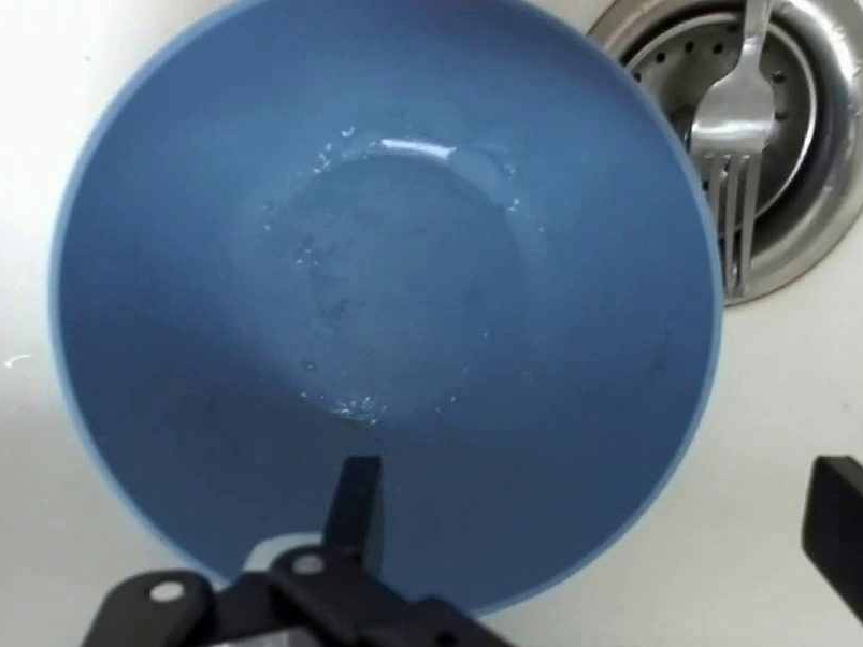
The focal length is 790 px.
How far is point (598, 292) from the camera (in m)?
0.251
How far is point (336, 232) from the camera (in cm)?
25.6
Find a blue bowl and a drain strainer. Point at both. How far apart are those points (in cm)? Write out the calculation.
Blue bowl: pixel (384, 264), depth ≈ 26.1 cm
Drain strainer: pixel (671, 39), depth ≈ 24.9 cm
Offset in the image plane ≈ 11.5 cm
Depth offset = 26.1 − 24.9 = 1.2 cm
Distance = √(offset in the image plane² + depth offset²) = √(11.5² + 1.2²) = 11.6 cm
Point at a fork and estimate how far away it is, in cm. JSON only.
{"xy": [732, 121], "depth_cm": 25.8}
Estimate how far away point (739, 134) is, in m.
0.260
